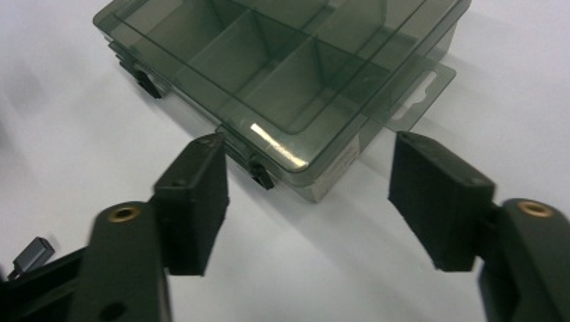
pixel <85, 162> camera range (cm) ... 21.3
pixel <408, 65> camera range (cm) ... 13.9
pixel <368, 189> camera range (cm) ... 15.8
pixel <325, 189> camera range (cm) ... 15.5
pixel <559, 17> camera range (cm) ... 17.5
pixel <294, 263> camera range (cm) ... 14.8
